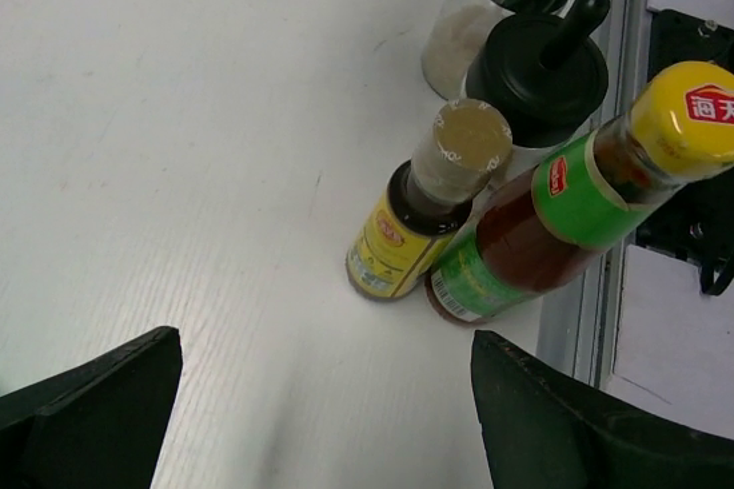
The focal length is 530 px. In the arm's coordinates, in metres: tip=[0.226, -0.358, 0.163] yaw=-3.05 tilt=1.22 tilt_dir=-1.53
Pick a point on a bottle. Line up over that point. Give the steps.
Bottle: pixel (694, 122)
Where the gripper would land: (294, 397)
Gap right in the picture ≈ 0.096 m
Gap up in the picture ≈ 0.055 m
Picture right, in the arm's axes = (cos(yaw), sin(yaw)) = (cos(-3.05), sin(-3.05)) = (-0.996, -0.091)
Picture up, in the arm's axes = (-sin(yaw), cos(yaw)) = (0.091, -0.996)
Move = gap right · picture right + gap up · picture up = 0.096 · (-0.996, -0.091) + 0.055 · (0.091, -0.996) = (-0.091, -0.064) m
Target = tip + move = (0.226, -0.358) + (-0.091, -0.064) = (0.135, -0.422) m
Distance to move = √((-0.091)² + (-0.064)²) = 0.111 m
Lined up before moving (within 0.02 m)? 0.111 ≥ 0.02, so no
